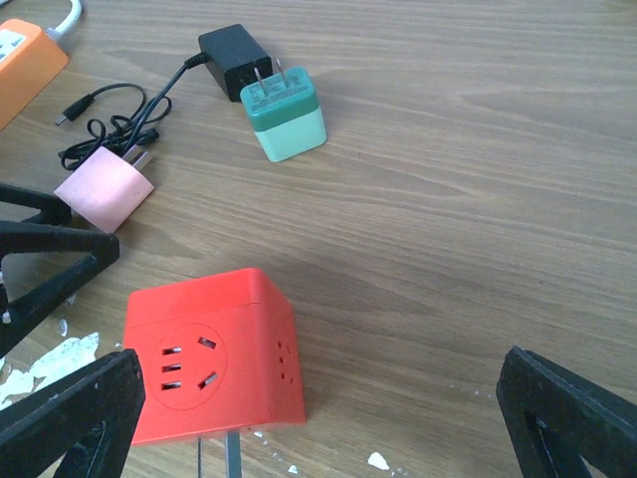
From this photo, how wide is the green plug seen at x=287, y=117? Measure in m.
0.040 m
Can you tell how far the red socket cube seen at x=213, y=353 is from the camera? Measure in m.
0.143 m
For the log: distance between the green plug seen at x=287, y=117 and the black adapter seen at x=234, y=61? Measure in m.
0.074 m
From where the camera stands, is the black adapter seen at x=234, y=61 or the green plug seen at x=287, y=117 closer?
the green plug
